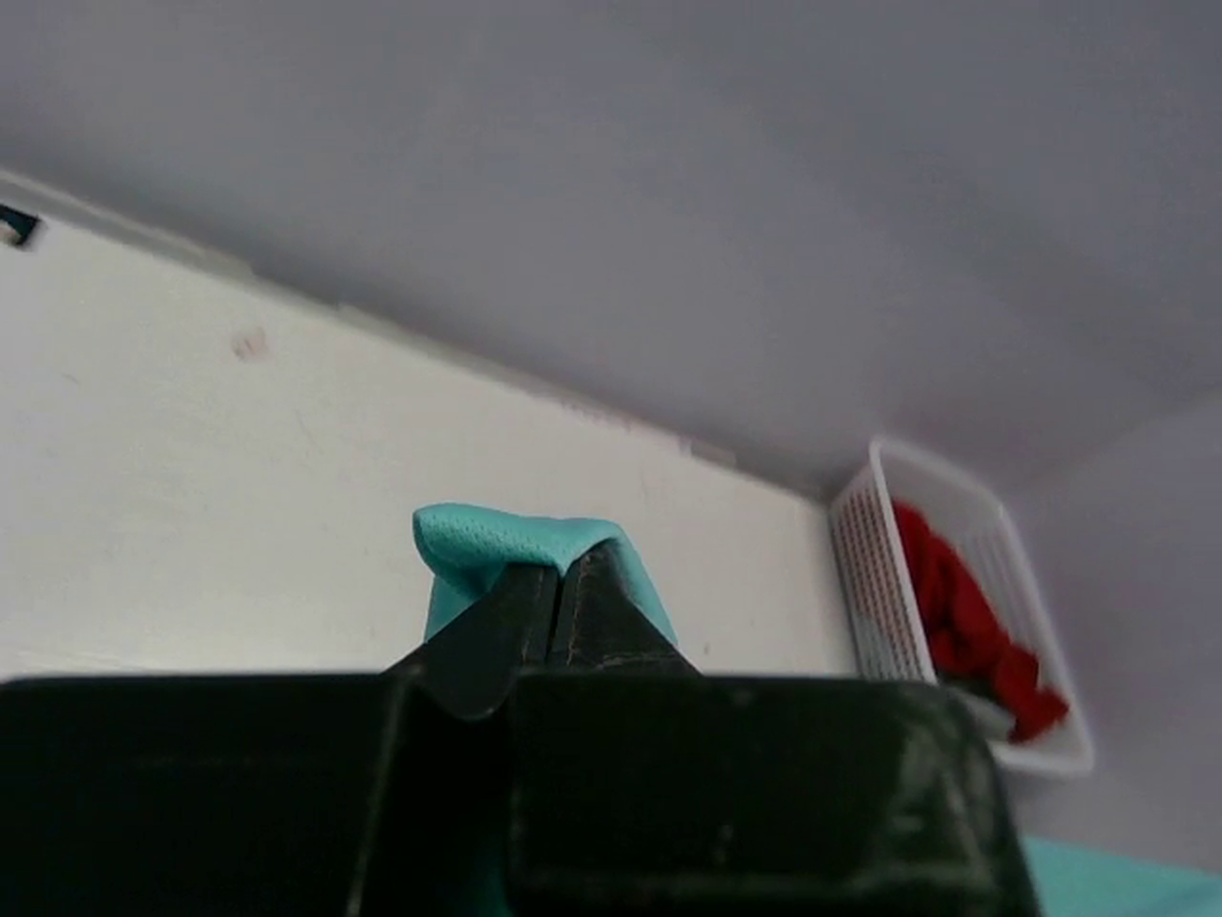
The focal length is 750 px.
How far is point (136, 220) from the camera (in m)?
0.583
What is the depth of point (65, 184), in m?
0.558
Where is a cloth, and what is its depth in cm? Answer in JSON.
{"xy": [974, 648], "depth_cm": 70.9}
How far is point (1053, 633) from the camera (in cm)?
85.9
